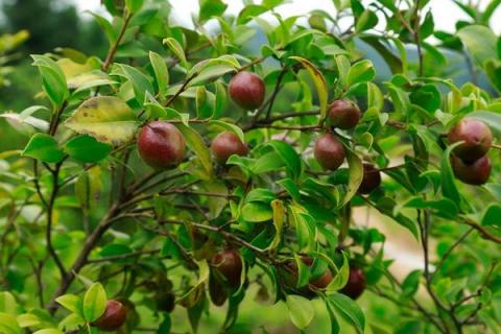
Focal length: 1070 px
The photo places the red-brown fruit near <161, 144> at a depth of 32.2 inches.
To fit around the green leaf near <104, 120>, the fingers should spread 1.4 inches.
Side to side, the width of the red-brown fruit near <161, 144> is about 1.4 inches.
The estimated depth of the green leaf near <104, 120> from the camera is 32.0 inches.
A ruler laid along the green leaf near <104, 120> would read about 2.0 inches.
